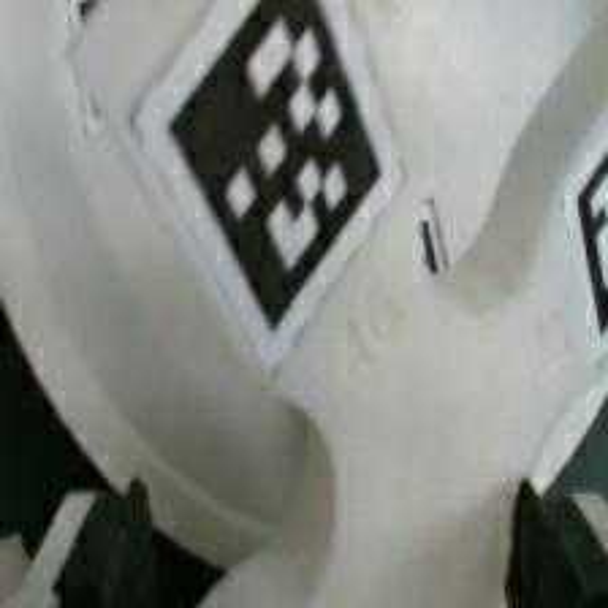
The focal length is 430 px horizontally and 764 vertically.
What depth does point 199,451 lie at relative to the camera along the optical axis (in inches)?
4.45

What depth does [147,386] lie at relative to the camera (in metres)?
0.112

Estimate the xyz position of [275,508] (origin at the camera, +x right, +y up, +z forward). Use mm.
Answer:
(-9, -32, 115)

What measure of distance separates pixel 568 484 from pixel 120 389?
12.5 cm

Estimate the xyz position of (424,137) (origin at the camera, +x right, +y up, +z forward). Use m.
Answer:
(0.035, 0.027, 0.129)

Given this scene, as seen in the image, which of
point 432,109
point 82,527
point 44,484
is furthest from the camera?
point 432,109

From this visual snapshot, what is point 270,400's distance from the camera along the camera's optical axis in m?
0.116

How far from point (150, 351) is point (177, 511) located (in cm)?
2.5

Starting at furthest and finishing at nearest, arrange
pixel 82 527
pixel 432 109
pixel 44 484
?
pixel 432 109 → pixel 44 484 → pixel 82 527

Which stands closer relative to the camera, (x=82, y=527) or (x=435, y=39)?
(x=82, y=527)

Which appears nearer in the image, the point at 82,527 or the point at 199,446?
the point at 82,527

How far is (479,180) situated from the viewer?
12.9cm

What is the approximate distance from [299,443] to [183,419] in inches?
1.23

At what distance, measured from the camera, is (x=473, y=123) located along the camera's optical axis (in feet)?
0.430

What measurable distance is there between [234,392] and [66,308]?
4.4cm

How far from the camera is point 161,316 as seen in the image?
11.5 cm

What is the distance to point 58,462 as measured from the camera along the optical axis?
109mm

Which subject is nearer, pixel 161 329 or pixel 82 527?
pixel 82 527

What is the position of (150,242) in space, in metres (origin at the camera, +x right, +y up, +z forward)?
(-0.043, 0.009, 0.116)

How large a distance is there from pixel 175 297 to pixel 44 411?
36 millimetres

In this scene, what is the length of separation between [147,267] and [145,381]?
0.056 feet

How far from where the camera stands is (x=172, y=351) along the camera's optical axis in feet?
0.375

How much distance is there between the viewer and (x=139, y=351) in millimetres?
113
